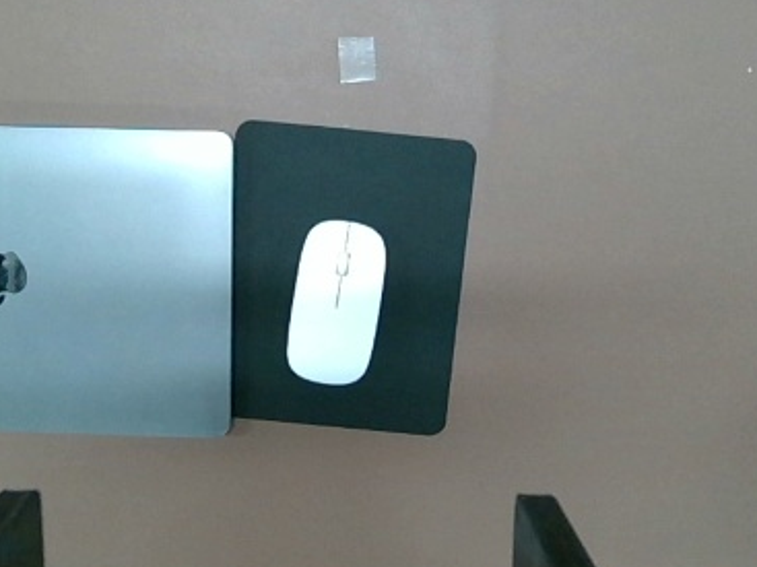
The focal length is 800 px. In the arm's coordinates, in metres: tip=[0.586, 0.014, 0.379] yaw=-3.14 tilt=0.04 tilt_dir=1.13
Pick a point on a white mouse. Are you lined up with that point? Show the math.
White mouse: at (345, 254)
Spot straight below the gripper: (324, 237)
Offset right in the image ≈ 0.015 m
Offset up in the image ≈ -0.011 m
Image right, in the arm's axes = (cos(yaw), sin(yaw)) = (cos(-3.14), sin(-3.14)) = (-1.000, -0.002)
Image up, in the arm's axes = (-sin(yaw), cos(yaw)) = (0.002, -1.000)
Move = offset right × image right + offset up × image up = 0.015 × (-1.000, -0.002) + (-0.011) × (0.002, -1.000) = (-0.015, 0.011) m
New position = tip + move = (0.586, 0.014) + (-0.015, 0.011) = (0.571, 0.025) m
Length of the move = √((-0.015)² + 0.011²) = 0.019 m
Lined up (within 0.02 m)? 0.019 < 0.02, so yes
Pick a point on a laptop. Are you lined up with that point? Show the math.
Laptop: at (27, 279)
Spot straight below the gripper: (324, 237)
Offset right in the image ≈ -0.198 m
Offset up in the image ≈ -0.024 m
Image right, in the arm's axes = (cos(yaw), sin(yaw)) = (cos(-3.14), sin(-3.14)) = (-1.000, -0.002)
Image up, in the arm's axes = (-sin(yaw), cos(yaw)) = (0.002, -1.000)
Move = offset right × image right + offset up × image up = -0.198 × (-1.000, -0.002) + (-0.024) × (0.002, -1.000) = (0.198, 0.024) m
New position = tip + move = (0.586, 0.014) + (0.198, 0.024) = (0.784, 0.038) m
Length of the move = √(0.198² + 0.024²) = 0.199 m
Lined up (within 0.02 m)? 0.199 ≥ 0.02, so no
